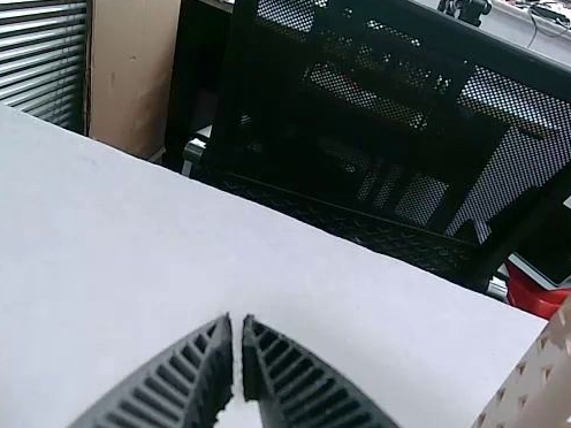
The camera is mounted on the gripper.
(1) Please determine whether the surface at <447, 244> is closer to the camera than the surface at <56, 314>.
Solution: No
(2) Tell me: the surface at <326, 15> or the surface at <195, 319>, which is nearer the camera? Reply in plain English.
Solution: The surface at <195, 319>, by the look of it.
(3) Pick the farther one: the surface at <360, 326> or the surface at <565, 412>. Reply in plain English.
Solution: I'd go with the surface at <360, 326>.
(4) At what distance from the camera does the surface at <112, 82> appear? Use mm. Reply in plain English.
Solution: 1050 mm.
